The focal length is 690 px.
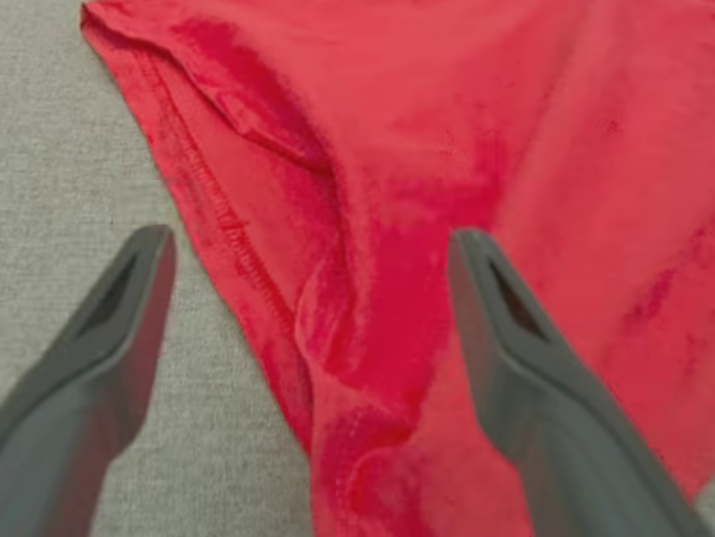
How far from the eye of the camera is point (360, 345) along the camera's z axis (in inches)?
7.52

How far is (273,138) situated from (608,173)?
0.12 meters

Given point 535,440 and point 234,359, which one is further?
point 234,359

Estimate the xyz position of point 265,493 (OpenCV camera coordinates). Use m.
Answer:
(-0.024, 0.057, 0.176)

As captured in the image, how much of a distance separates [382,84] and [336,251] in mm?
89

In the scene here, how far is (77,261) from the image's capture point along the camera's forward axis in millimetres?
206

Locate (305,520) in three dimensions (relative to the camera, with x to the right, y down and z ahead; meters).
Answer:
(-0.013, 0.063, 0.174)

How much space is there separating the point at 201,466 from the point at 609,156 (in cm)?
18.0

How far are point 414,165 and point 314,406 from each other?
9.6 centimetres

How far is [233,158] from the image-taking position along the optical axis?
0.788 feet

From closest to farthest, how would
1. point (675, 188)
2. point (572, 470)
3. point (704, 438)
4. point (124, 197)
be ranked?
point (572, 470) < point (704, 438) < point (124, 197) < point (675, 188)

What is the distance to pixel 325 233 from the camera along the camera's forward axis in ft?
0.74

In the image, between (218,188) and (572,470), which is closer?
(572,470)

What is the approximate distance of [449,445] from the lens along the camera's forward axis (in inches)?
6.53

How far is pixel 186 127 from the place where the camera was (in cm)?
24.7

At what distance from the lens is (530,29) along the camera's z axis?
308 millimetres

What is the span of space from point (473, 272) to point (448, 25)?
250mm

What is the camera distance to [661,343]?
0.21 m

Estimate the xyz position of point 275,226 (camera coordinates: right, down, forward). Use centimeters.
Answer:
(-2.7, -1.4, 22.3)

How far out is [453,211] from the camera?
8.96 inches

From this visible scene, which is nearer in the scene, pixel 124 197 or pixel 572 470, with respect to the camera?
pixel 572 470

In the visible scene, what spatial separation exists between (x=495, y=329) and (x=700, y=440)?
0.450 feet

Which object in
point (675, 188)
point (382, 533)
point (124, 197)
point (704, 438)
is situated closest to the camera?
point (382, 533)
